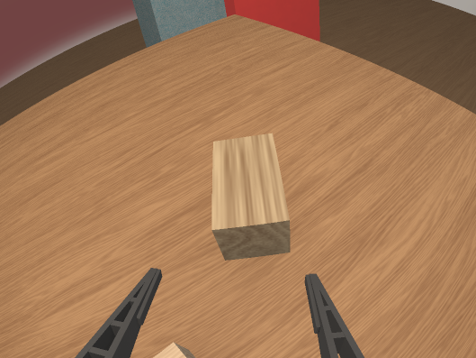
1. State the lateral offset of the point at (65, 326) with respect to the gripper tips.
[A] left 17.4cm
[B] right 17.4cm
[A] left 17.4cm
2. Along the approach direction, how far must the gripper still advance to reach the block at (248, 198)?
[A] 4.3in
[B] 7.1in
[A] 4.3in
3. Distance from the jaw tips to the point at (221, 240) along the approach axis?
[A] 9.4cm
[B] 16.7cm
[A] 9.4cm
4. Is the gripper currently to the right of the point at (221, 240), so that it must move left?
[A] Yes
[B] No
[A] Yes
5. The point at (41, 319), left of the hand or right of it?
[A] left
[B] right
[A] left
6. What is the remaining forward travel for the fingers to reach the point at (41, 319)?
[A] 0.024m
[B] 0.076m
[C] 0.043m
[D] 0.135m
[C] 0.043m
